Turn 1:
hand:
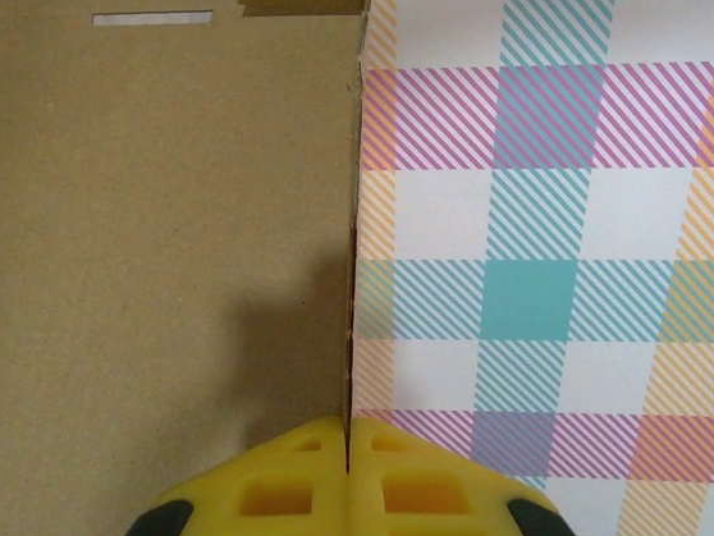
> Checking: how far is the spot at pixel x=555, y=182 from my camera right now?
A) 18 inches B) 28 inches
A
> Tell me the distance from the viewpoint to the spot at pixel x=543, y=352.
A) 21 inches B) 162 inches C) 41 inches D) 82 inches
A
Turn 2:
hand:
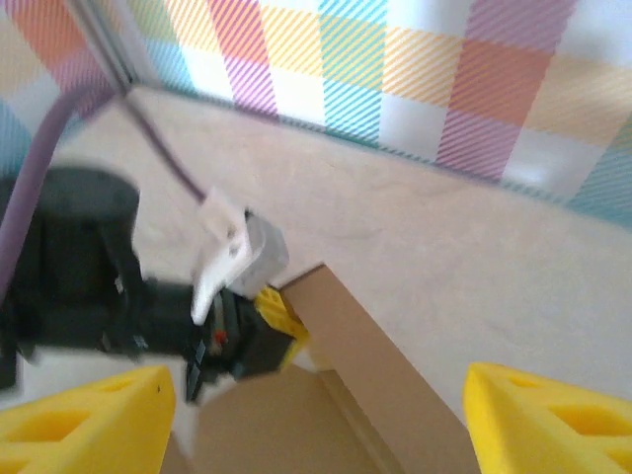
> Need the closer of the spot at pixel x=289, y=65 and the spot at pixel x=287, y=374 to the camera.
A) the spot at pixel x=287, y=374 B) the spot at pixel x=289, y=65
A
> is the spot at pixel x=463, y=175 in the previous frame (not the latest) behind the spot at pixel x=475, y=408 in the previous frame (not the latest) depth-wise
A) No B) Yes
A
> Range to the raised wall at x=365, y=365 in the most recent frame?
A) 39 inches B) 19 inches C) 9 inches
C
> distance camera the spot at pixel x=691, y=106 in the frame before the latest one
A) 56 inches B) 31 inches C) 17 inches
C
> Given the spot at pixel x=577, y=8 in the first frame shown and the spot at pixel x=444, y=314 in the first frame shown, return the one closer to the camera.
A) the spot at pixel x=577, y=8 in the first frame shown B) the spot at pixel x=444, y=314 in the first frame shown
A
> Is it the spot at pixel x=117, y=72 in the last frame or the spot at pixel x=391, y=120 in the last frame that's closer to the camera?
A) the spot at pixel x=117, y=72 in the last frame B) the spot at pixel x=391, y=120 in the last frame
B
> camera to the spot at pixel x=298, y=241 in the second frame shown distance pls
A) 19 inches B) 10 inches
A
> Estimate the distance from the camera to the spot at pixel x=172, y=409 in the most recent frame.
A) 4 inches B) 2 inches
A
